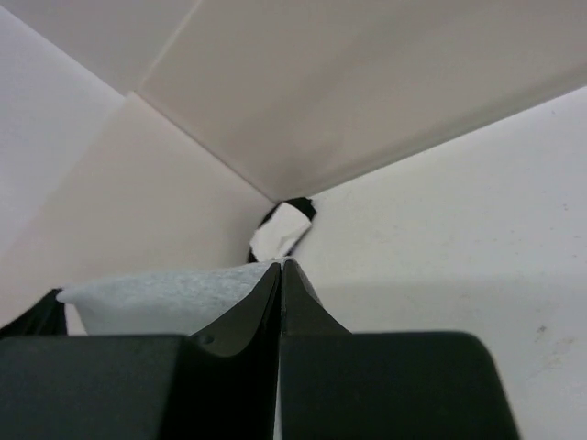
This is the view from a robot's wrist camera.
distant one of the spot at pixel [345, 64], the spot at pixel [229, 174]: the spot at pixel [229, 174]
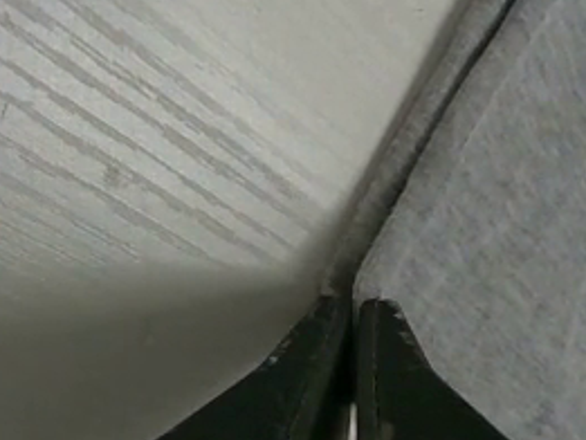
distant one of the spot at pixel [573, 360], the spot at pixel [472, 236]: the spot at pixel [573, 360]
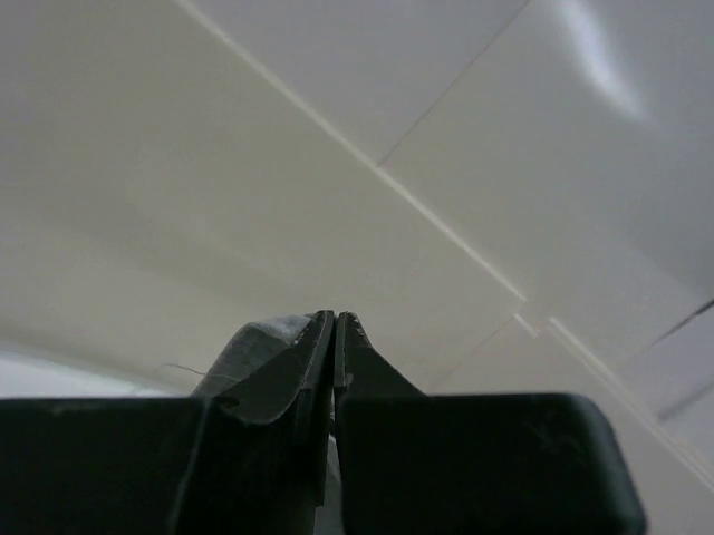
distant one of the spot at pixel [491, 292], the spot at pixel [216, 328]: the spot at pixel [491, 292]
